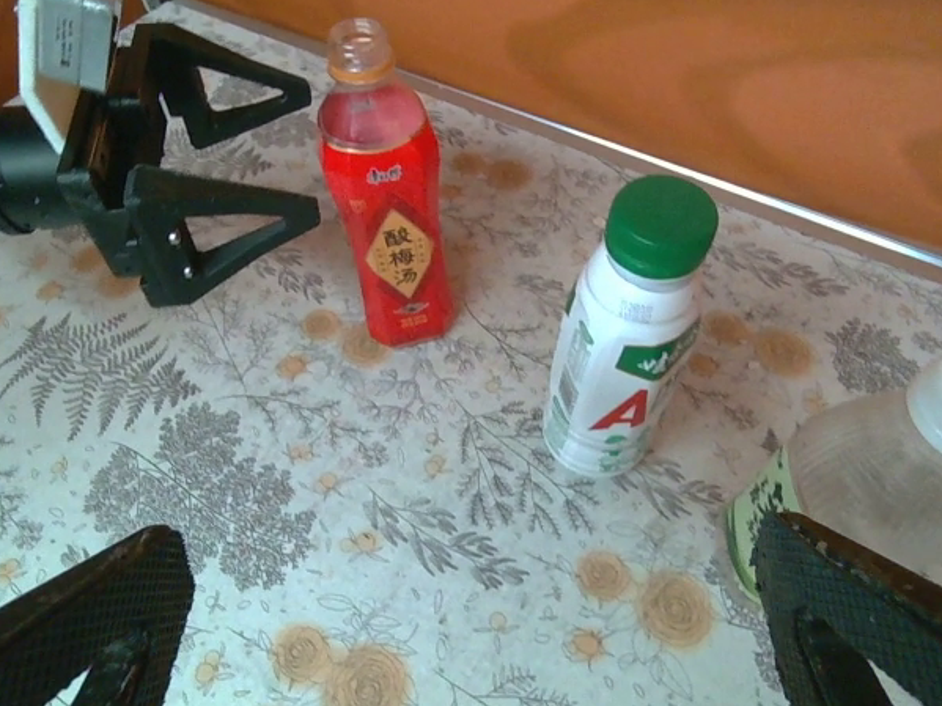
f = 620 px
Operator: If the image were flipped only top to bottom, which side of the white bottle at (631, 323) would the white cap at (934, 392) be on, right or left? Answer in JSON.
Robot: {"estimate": "right"}
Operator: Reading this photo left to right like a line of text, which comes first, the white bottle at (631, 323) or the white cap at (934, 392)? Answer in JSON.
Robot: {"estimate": "the white bottle"}
